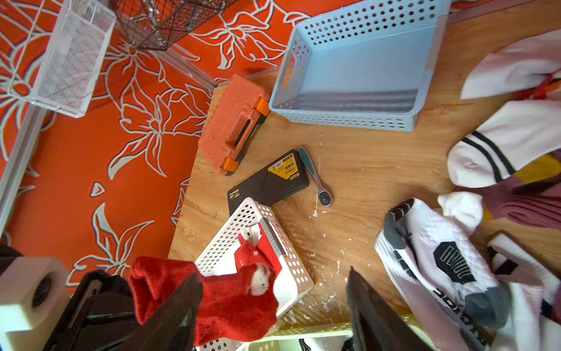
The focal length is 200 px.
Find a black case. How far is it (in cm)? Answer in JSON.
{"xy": [281, 179], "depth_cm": 46.7}
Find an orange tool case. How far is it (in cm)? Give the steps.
Location: (242, 110)
Opposite edges: (211, 164), (256, 84)
Size in the image = sqrt((256 - 211)^2 + (164 - 84)^2) = 92 px
True size: about 26.0 cm
Depth = focal length * true size / size in the image = 200 * 26.0 / 92 = 56.5 cm
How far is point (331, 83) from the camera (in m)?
0.468
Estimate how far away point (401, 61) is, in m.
0.380
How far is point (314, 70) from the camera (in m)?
0.510
